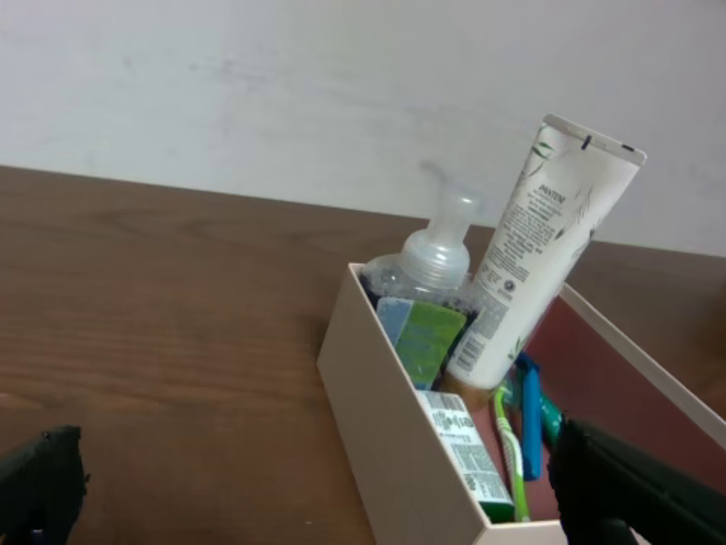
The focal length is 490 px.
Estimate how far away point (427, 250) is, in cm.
29.7
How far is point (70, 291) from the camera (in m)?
0.39
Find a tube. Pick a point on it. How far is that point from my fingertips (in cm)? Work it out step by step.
Where the fingertips would meet: pixel (301, 447), depth ≈ 9.5 cm
Tube: pixel (581, 167), depth ≈ 28.5 cm
Forward = object depth - fingertip depth = 28.5 - 9.5 = 19.0 cm
Right of the fingertips ≈ 16.2 cm
Down from the fingertips ≈ -9.6 cm
Total distance = sqrt(forward^2 + right^2 + down^2) = sqrt(19.0^2 + 16.2^2 + (-9.6)^2) = 26.8 cm
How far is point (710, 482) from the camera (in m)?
0.28
